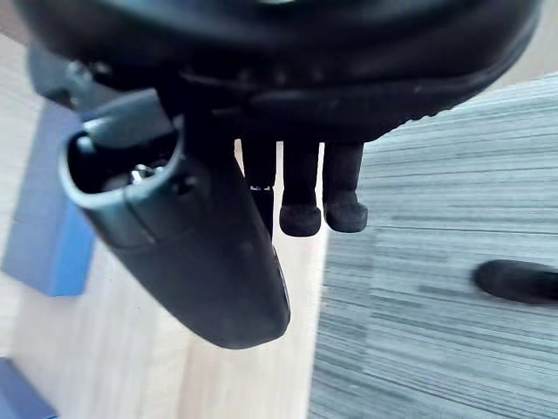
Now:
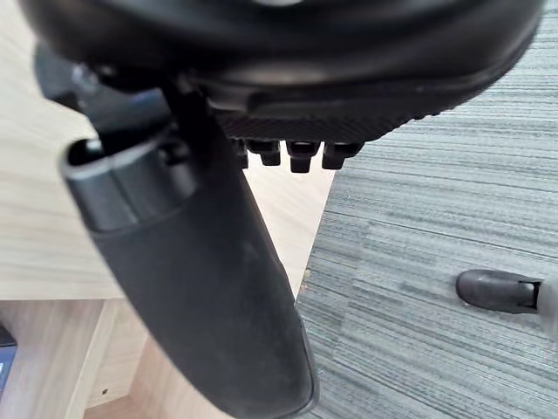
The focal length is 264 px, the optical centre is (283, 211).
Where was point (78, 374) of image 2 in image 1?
out of view
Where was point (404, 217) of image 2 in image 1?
[411, 219]
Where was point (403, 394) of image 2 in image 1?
[439, 398]
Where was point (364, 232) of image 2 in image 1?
[373, 240]
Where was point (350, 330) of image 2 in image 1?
[376, 341]
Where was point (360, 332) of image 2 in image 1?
[387, 341]
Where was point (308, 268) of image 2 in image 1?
[324, 284]
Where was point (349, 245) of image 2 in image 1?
[361, 254]
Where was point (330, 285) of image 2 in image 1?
[348, 298]
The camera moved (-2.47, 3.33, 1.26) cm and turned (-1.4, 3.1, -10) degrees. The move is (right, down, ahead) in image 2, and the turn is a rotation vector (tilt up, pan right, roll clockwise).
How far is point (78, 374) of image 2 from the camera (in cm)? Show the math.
In image 1: out of view, so can't triangulate
Depth ≈ 24.2 cm
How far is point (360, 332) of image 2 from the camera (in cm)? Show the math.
In image 1: (387, 341)
Lens distortion: small
Corrected for the turn = (387, 341) rotated by (1.4, -3.1, 10) degrees = (347, 345)
Disparity in x = 347 - 360 = -13 px
Pixels from centre = 347 - 283 = 64 px
Depth = (focal length × move right - pixels from centre × move ahead) / disparity = (264 × (-2.47) - 64 × 1.26) / (-13) = (-652.08 - 80.64) / (-13) = -732.72 / (-13) = 56.4 cm
